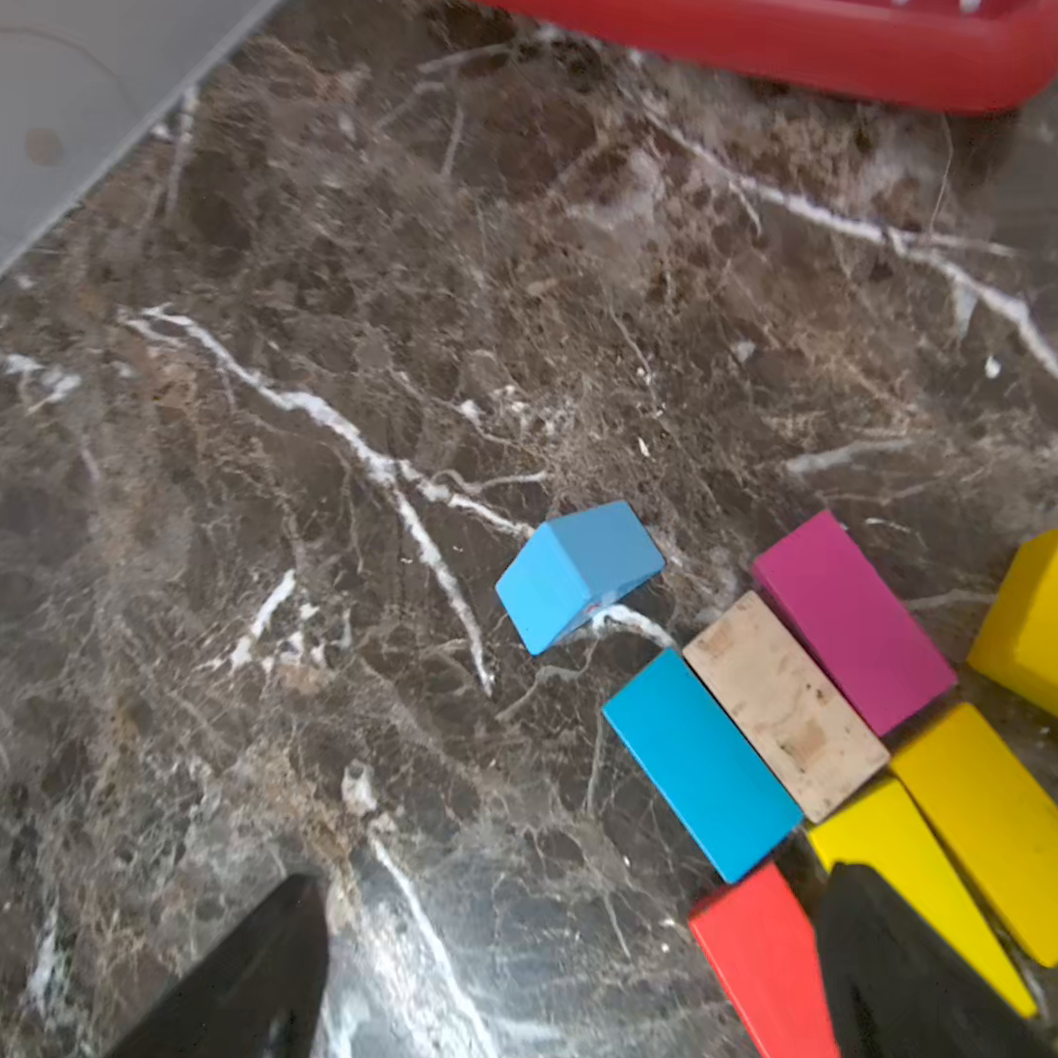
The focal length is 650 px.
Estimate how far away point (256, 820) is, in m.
0.229
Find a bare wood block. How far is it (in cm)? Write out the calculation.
Position in the image: (808, 736)
Edge pixels: (746, 737), (823, 674)
Size in pixels = sqrt((823 - 746)^2 + (737 - 674)^2) = 99 px
Real size ≈ 2.9 cm
Depth = focal length * real size / size in pixels = 650 * 2.9 / 99 = 19.0 cm
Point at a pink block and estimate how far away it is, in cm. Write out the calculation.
Position in the image: (815, 575)
Edge pixels: (813, 654), (892, 593)
Size in pixels = sqrt((892 - 813)^2 + (654 - 593)^2) = 100 px
Real size ≈ 3.0 cm
Depth = focal length * real size / size in pixels = 650 * 3.0 / 100 = 19.5 cm
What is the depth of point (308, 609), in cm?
24.4
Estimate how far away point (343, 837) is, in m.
0.223
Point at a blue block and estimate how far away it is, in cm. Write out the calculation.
Position in the image: (738, 812)
Edge pixels: (664, 794), (741, 734)
Size in pixels = sqrt((741 - 664)^2 + (794 - 734)^2) = 98 px
Real size ≈ 2.9 cm
Depth = focal length * real size / size in pixels = 650 * 2.9 / 98 = 19.2 cm
